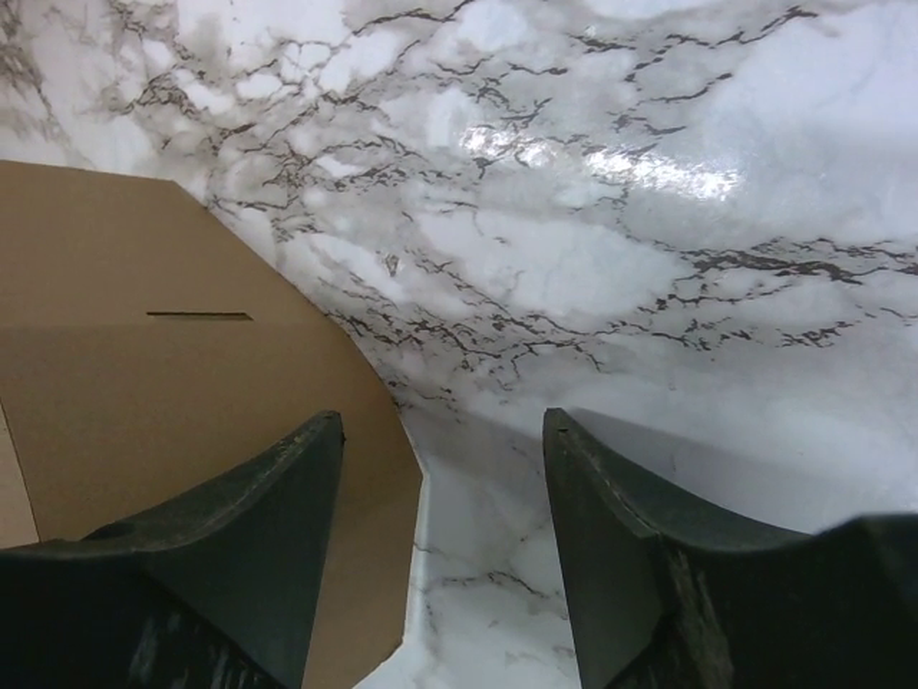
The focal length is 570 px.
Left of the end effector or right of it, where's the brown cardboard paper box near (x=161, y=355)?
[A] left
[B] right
[A]

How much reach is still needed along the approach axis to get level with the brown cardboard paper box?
6 mm.

